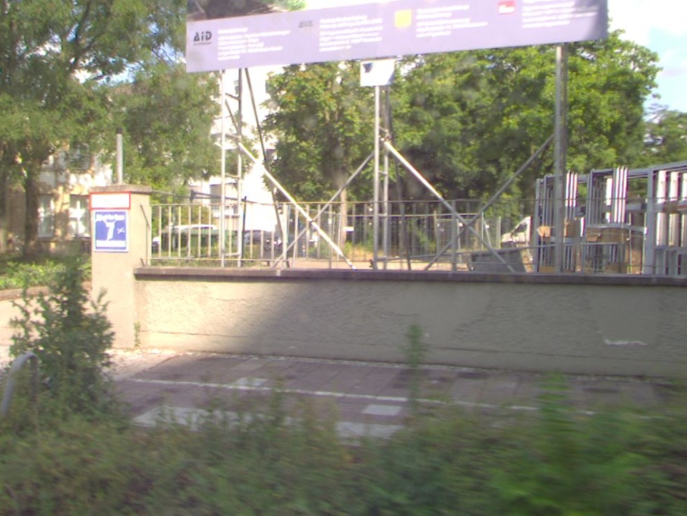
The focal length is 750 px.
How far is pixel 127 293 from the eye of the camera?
9.26m

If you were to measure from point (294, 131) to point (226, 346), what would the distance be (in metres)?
29.7

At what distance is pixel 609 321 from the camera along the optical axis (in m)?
7.68

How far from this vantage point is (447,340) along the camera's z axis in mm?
8139

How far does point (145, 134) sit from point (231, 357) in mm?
16362

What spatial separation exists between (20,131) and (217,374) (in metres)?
13.3

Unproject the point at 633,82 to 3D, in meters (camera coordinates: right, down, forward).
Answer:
(11.39, -6.69, 30.55)

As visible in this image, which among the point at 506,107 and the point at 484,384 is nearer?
the point at 484,384

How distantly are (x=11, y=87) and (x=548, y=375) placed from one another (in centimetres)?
1720

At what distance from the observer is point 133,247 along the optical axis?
377 inches

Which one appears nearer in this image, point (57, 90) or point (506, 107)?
point (57, 90)

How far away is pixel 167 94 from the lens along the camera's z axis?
71.7 ft

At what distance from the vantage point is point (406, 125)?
44811 mm

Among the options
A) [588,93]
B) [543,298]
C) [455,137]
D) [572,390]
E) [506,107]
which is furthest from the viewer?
[455,137]

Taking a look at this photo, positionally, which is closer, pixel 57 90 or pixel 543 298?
pixel 543 298

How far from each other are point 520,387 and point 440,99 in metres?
39.2

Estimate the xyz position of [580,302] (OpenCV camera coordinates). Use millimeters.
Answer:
(2361, 427, 7756)

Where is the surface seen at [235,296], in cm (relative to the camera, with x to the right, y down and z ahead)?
(-130, 44, 882)

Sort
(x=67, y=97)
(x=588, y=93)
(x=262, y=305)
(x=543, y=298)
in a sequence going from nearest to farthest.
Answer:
(x=543, y=298), (x=262, y=305), (x=67, y=97), (x=588, y=93)

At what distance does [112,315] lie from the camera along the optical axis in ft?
30.3

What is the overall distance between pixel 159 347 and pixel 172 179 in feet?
47.5

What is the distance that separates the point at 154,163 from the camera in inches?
899

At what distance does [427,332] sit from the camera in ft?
26.8
